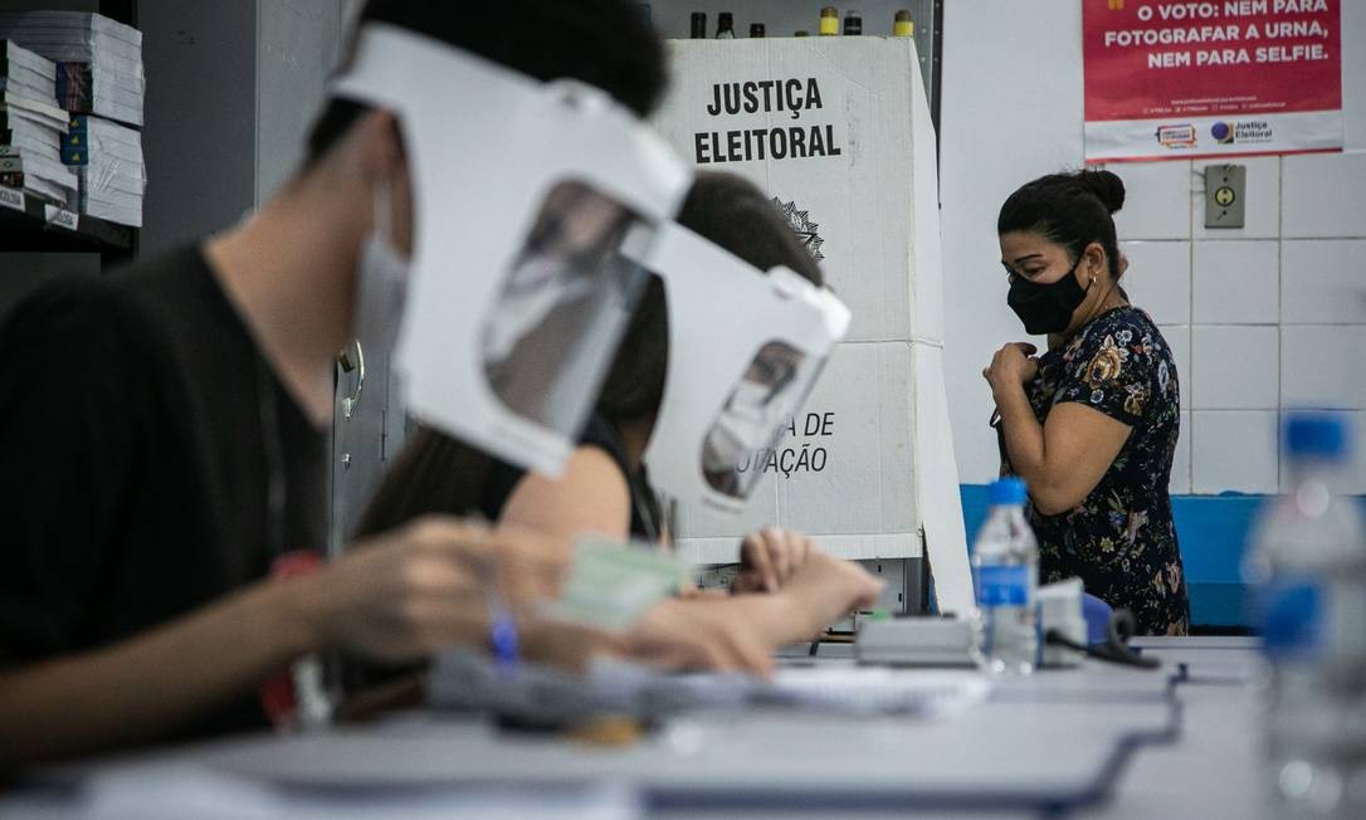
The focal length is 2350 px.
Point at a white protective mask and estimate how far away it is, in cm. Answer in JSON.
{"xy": [380, 282], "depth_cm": 192.1}
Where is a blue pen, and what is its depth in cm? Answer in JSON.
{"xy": [502, 626], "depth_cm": 183.0}
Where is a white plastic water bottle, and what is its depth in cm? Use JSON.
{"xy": [1005, 585], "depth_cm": 263.4}
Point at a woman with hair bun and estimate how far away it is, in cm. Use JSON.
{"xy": [1089, 400], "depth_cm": 365.1}
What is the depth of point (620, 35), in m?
1.992
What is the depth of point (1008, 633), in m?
2.637
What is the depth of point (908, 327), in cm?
391.5
